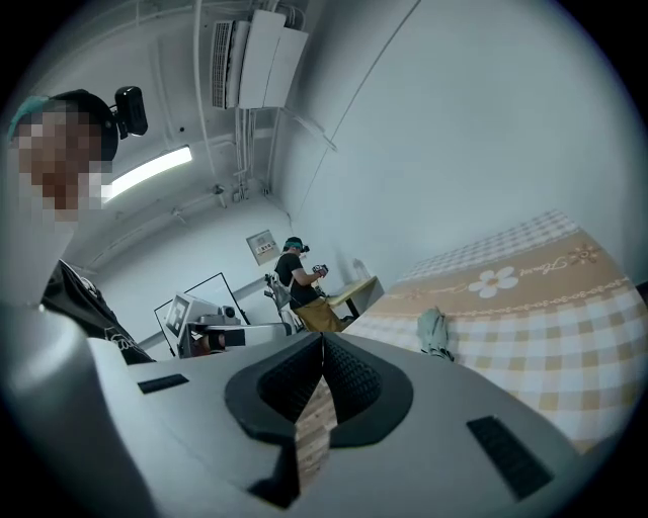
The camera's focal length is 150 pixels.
<question>What's the range from the camera to the point at 232,268?</question>
<answer>7.7 ft</answer>
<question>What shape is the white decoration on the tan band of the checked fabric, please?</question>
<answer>A flower with rounded petals.</answer>
<question>Find the real distance, not the image one, between the point at 296,226 and the point at 451,226.</question>
<answer>8.1 ft</answer>
<question>The point at 198,256 is how far from the point at 434,331?</question>
<answer>9.9 ft</answer>
<question>What's the depth of the point at 434,331 in this frame?</question>
<answer>1.0 ft</answer>
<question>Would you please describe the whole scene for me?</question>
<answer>This is a wide, fisheye view of a pale-walled room, with dark gripper jaws in the foreground. A bed or table-like surface on the right is covered with checked fabric and has a crumpled grey-green cloth on it. One person is close to the camera on the left, and another in a dark top and tan trousers is further back, holding something.</answer>
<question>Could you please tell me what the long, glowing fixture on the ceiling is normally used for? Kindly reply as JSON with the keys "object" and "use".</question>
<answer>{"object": "ceiling light", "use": "lighting up the room"}</answer>
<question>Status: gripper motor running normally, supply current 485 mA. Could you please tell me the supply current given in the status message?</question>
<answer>The supply current given is 485 mA.</answer>
